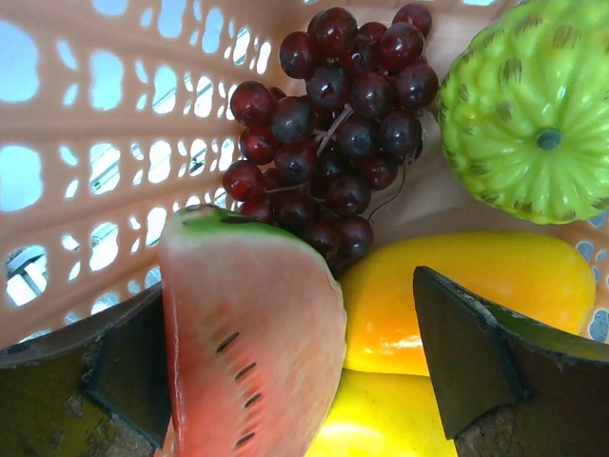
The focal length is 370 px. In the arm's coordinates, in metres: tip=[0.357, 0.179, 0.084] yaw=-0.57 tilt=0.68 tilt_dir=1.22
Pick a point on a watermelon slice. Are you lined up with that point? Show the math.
Watermelon slice: pixel (252, 324)
Going straight down, the gripper lands at: (304, 275)
Error right in the image ≈ -0.009 m
Error up in the image ≈ -0.001 m
Image right, in the arm's axes = (cos(yaw), sin(yaw)) = (cos(-0.57), sin(-0.57)) = (0.842, -0.540)
Image up, in the arm's axes = (-sin(yaw), cos(yaw)) = (0.540, 0.842)
Move = error right × image right + error up × image up = -0.009 × (0.842, -0.540) + (-0.001) × (0.540, 0.842) = (-0.008, 0.004) m
New position = tip + move = (0.357, 0.179) + (-0.008, 0.004) = (0.349, 0.183) m
Distance to move = √((-0.008)² + 0.004²) = 0.009 m
Lined up (within 0.02 m)? 0.009 < 0.02, so yes
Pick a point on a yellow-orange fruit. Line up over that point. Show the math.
Yellow-orange fruit: pixel (514, 274)
Going straight down, the gripper lands at: (304, 275)
Error right in the image ≈ 0.080 m
Error up in the image ≈ 0.003 m
Image right, in the arm's axes = (cos(yaw), sin(yaw)) = (cos(-0.57), sin(-0.57)) = (0.842, -0.540)
Image up, in the arm's axes = (-sin(yaw), cos(yaw)) = (0.540, 0.842)
Move = error right × image right + error up × image up = 0.080 × (0.842, -0.540) + 0.003 × (0.540, 0.842) = (0.069, -0.041) m
New position = tip + move = (0.357, 0.179) + (0.069, -0.041) = (0.426, 0.138) m
Distance to move = √(0.069² + (-0.041)²) = 0.080 m
Lined up already (within 0.02 m)? 0.080 ≥ 0.02, so no
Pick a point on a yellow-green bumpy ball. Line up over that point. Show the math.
Yellow-green bumpy ball: pixel (523, 105)
Going straight down, the gripper lands at: (304, 275)
Error right in the image ≈ 0.069 m
Error up in the image ≈ 0.062 m
Image right, in the arm's axes = (cos(yaw), sin(yaw)) = (cos(-0.57), sin(-0.57)) = (0.842, -0.540)
Image up, in the arm's axes = (-sin(yaw), cos(yaw)) = (0.540, 0.842)
Move = error right × image right + error up × image up = 0.069 × (0.842, -0.540) + 0.062 × (0.540, 0.842) = (0.092, 0.015) m
New position = tip + move = (0.357, 0.179) + (0.092, 0.015) = (0.449, 0.194) m
Distance to move = √(0.092² + 0.015²) = 0.093 m
Lined up already (within 0.02 m)? 0.093 ≥ 0.02, so no
